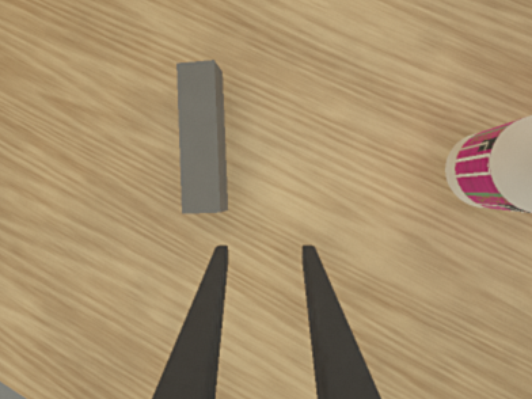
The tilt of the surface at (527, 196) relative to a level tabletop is 66 deg.
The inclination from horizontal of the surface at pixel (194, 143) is 0 deg.
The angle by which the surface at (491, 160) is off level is 90 deg.
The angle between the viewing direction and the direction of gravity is 6 deg.
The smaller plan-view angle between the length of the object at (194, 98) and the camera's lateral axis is 87 deg.
